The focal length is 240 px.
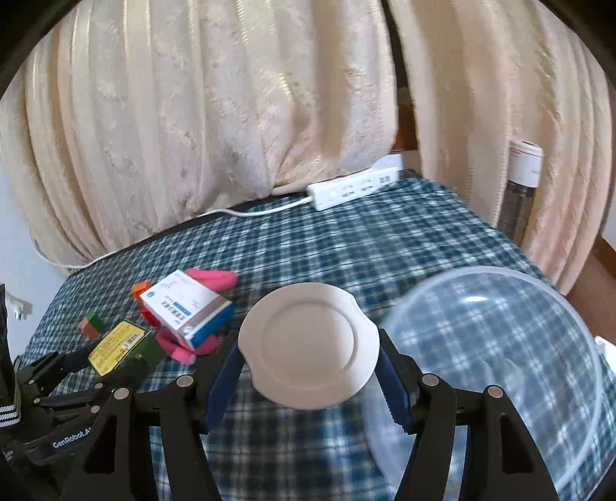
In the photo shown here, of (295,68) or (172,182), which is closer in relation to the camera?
(295,68)

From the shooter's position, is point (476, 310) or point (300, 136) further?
point (300, 136)

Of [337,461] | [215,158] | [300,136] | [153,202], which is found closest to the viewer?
[337,461]

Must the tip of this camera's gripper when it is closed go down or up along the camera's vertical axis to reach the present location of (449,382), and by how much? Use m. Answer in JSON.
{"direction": "down", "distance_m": 0.053}

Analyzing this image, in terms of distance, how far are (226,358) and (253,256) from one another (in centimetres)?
26.7

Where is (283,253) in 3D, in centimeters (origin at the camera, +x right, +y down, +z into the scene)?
(-3.6, -2.5, 33.4)

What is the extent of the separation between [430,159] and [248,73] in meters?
0.42

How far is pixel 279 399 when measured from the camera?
0.290 feet

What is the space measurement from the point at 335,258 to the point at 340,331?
197 mm

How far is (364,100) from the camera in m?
0.29

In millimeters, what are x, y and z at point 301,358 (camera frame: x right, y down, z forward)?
(-4, 39, 101)

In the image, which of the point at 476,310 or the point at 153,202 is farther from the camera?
the point at 153,202

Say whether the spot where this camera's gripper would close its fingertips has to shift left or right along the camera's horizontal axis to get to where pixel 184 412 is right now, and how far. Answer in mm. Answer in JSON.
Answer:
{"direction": "left", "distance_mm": 41}

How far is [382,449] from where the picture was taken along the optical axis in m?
0.10

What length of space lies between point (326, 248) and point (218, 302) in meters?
0.16

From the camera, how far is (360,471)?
4.61 inches

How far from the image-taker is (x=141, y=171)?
41.8 cm

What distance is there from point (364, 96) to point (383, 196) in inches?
7.53

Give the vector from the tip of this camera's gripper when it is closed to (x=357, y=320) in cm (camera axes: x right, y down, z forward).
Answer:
(2.2, -1.3, -2.0)

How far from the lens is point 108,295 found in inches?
14.29

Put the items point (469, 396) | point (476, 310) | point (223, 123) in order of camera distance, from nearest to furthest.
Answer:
point (469, 396) < point (476, 310) < point (223, 123)

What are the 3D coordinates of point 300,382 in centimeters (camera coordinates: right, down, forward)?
(-0.4, 4.7, 9.4)

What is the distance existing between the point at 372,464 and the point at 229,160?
473 mm

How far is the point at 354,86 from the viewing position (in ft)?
0.89

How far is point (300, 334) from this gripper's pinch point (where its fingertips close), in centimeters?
2.3

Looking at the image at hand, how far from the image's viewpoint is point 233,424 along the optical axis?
161 mm

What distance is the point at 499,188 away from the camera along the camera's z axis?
364mm
